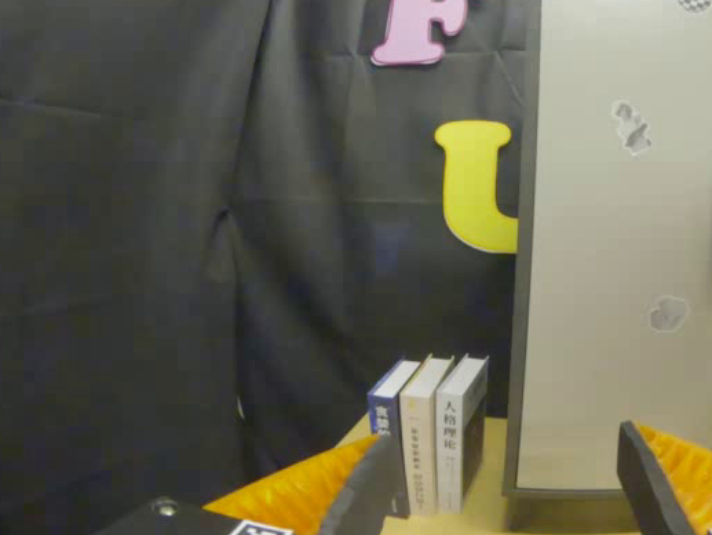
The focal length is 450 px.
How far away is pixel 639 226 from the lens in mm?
377

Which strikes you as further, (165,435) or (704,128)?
(165,435)

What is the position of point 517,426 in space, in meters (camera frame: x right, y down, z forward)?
(0.177, 0.222, 0.473)

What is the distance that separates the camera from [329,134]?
104.1 centimetres

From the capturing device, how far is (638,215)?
0.376 metres

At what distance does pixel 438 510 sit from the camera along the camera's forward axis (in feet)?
1.987

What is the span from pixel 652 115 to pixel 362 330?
2.703 feet

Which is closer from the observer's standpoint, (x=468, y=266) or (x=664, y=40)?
(x=664, y=40)

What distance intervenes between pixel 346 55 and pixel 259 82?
0.241 metres

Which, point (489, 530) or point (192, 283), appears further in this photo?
point (192, 283)

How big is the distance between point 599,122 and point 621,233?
0.138 meters

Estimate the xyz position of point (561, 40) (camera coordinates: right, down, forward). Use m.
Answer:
(0.205, -0.280, 0.378)

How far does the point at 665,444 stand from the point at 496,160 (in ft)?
2.919

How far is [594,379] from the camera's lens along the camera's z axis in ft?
1.386

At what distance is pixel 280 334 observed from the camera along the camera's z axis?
1069 millimetres

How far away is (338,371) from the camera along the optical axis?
3.537ft

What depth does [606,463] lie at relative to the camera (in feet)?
1.418

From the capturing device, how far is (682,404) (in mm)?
381

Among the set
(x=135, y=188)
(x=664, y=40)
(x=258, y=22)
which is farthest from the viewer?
(x=258, y=22)

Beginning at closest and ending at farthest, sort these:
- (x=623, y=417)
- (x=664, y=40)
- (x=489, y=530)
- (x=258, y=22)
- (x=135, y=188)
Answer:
(x=664, y=40) → (x=623, y=417) → (x=489, y=530) → (x=135, y=188) → (x=258, y=22)

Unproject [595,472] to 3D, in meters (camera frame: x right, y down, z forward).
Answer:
(0.269, 0.306, 0.440)

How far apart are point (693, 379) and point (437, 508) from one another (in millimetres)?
450

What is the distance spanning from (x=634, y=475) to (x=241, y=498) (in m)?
0.124
